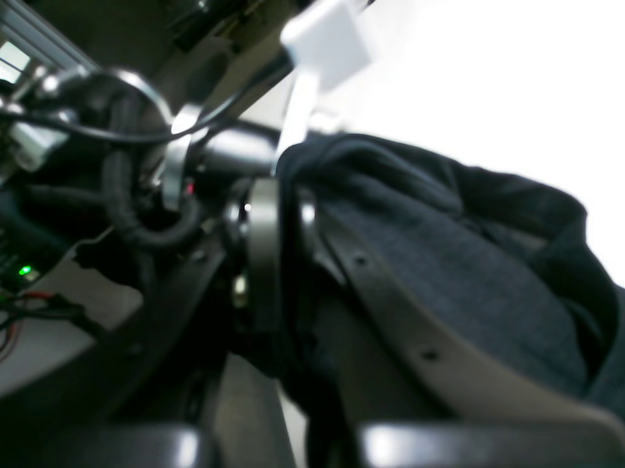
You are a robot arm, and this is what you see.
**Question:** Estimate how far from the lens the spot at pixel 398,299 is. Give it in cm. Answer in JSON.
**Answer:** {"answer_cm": 7.1}

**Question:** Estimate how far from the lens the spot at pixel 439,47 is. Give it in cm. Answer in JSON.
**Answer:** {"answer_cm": 34.7}

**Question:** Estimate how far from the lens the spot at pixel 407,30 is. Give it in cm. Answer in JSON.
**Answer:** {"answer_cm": 38.1}

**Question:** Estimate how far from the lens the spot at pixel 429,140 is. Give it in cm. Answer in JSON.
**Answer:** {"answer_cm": 30.8}

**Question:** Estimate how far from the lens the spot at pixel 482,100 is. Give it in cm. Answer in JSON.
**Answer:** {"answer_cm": 29.9}

